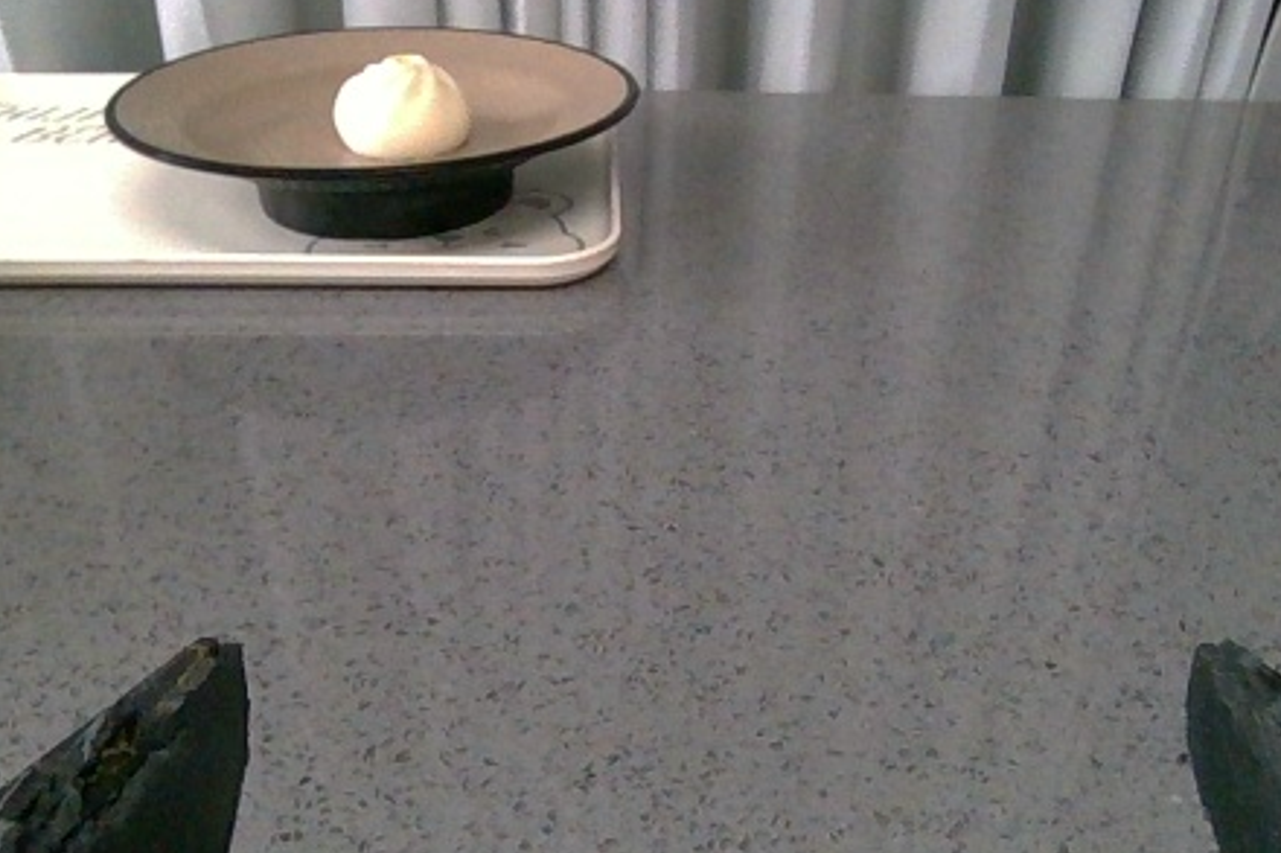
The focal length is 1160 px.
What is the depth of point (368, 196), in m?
0.47
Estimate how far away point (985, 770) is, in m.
0.24
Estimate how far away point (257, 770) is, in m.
0.24
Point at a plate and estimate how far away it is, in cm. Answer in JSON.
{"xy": [243, 109], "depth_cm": 54.3}
